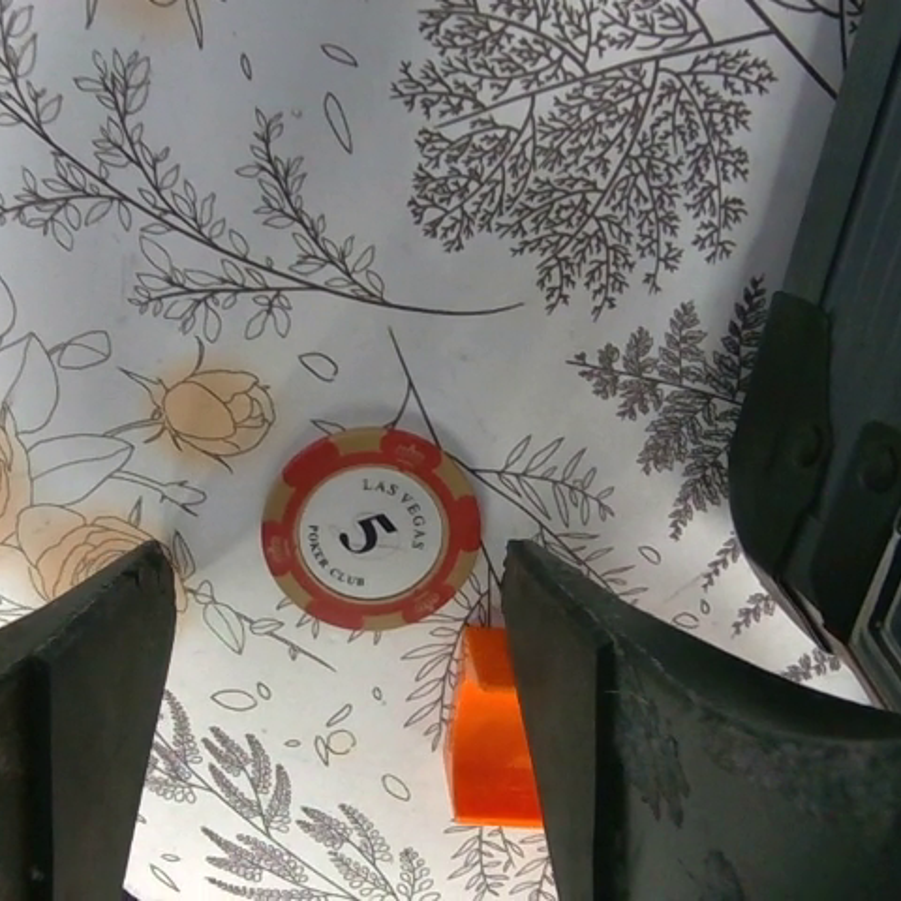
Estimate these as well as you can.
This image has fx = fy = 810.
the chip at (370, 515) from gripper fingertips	1 cm
